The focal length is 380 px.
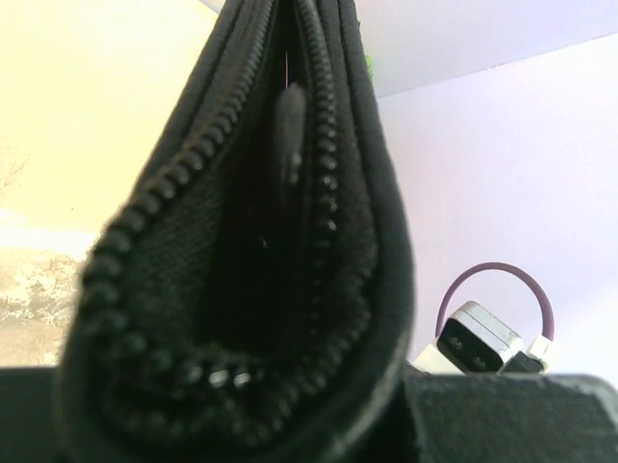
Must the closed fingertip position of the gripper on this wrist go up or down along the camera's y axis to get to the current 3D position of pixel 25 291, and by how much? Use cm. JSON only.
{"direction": "down", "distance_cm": 3.2}

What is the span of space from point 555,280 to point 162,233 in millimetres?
778

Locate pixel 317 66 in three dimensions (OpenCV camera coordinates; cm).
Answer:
(0.0, -3.5, 7.7)

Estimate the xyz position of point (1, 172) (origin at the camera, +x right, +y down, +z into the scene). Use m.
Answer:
(-0.297, -0.059, 0.352)

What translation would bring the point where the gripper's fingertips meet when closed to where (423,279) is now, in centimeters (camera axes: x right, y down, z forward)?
(24.1, 7.2, 66.1)

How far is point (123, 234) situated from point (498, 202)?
0.796 metres

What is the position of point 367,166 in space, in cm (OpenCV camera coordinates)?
(0.9, -1.2, 6.8)

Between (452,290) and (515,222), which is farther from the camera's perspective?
(452,290)

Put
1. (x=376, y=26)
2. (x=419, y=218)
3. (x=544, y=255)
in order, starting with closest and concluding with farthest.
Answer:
(x=376, y=26) < (x=544, y=255) < (x=419, y=218)

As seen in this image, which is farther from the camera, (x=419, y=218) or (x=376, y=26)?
(x=419, y=218)

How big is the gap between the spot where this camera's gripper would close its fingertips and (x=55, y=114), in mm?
392

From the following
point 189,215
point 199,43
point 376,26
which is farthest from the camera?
point 376,26

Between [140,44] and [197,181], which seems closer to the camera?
[197,181]

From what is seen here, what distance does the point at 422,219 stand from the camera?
82.3 centimetres

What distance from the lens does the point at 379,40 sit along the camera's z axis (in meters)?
0.688

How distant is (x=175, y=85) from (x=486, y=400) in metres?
0.577

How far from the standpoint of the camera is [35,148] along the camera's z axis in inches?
14.78

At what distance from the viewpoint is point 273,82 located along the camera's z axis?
0.083 m

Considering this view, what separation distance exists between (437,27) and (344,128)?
2.320 feet

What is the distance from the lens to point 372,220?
0.064 metres

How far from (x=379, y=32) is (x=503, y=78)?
287 millimetres

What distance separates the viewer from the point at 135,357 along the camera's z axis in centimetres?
5.0

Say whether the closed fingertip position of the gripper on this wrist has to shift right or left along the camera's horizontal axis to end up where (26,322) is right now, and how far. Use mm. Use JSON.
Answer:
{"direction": "left", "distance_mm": 274}

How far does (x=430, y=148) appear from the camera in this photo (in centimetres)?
82.8

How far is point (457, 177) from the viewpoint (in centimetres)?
79.1

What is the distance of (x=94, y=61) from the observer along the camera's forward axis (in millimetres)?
430

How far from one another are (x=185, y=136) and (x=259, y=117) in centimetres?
1.8
